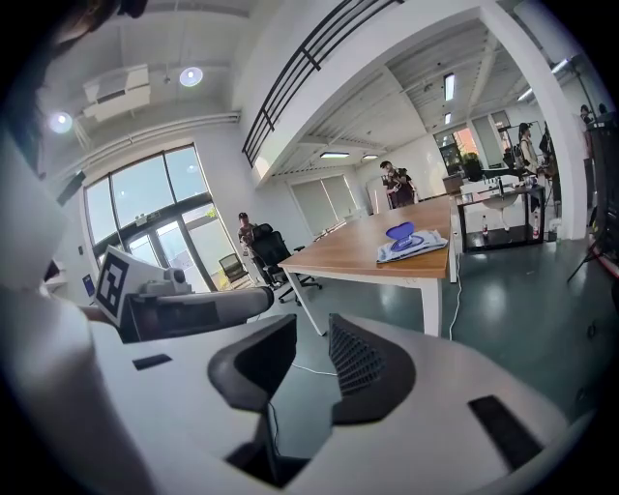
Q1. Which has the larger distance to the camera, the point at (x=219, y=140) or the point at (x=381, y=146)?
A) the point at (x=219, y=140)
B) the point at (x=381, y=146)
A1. B) the point at (x=381, y=146)

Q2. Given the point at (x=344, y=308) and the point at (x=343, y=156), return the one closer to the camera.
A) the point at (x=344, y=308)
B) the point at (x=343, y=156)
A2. A) the point at (x=344, y=308)

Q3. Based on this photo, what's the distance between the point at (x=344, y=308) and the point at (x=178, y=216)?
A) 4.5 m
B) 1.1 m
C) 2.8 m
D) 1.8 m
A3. A) 4.5 m

